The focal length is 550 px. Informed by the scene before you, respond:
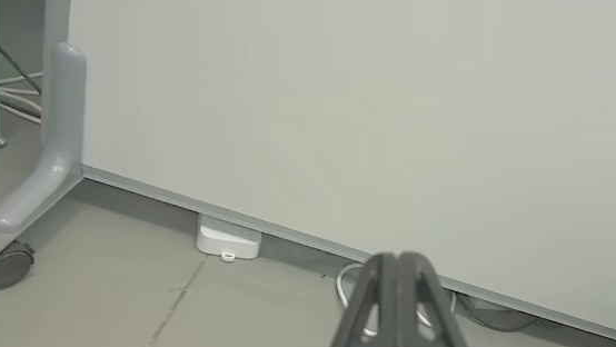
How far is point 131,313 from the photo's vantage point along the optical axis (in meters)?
0.73

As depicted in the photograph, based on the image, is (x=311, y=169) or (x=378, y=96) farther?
(x=311, y=169)

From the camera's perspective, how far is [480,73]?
2.194 feet

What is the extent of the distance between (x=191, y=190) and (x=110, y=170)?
0.12 meters

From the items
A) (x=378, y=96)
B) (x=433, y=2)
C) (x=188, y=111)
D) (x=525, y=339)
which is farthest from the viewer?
(x=525, y=339)

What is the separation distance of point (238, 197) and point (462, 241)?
33.5 cm

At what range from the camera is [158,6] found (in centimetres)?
71.5

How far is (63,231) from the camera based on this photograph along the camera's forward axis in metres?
0.83

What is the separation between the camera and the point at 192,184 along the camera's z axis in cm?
82.6

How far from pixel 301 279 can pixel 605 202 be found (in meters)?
0.47

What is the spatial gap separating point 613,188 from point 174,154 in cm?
61.5

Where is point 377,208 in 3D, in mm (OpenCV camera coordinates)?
(102, 50, 788)

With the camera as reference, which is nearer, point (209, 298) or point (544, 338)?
point (209, 298)

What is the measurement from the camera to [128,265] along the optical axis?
804mm

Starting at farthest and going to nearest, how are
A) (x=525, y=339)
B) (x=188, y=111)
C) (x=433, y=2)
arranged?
(x=525, y=339) > (x=188, y=111) > (x=433, y=2)

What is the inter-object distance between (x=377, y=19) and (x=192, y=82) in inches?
9.93

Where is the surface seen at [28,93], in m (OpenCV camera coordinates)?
(-0.517, -0.146, 1.151)

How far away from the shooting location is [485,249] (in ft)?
2.58

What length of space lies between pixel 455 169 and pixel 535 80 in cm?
15.8

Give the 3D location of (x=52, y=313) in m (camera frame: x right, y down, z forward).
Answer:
(-0.304, 0.171, 0.707)

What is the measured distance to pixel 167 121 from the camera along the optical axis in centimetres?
78.7

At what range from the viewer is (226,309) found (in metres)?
0.77

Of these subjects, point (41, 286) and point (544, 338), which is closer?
point (41, 286)
